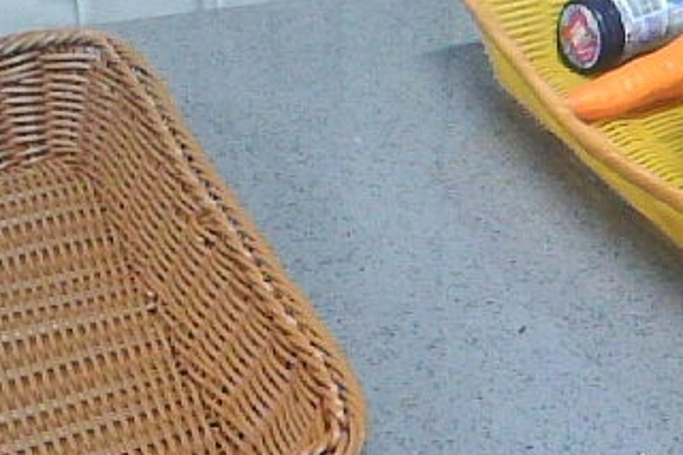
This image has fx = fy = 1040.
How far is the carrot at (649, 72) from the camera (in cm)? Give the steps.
Actual span ≈ 3.1 cm
Edges: (641, 56), (664, 101)
Span in pixels = sqrt((664 - 641)^2 + (101 - 56)^2) = 51 px
Distance = focal length * actual span / span in pixels = 1040 * 3.1 / 51 = 63.2 cm
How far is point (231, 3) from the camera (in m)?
0.74
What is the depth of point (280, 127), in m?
0.63
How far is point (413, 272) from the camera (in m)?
0.53
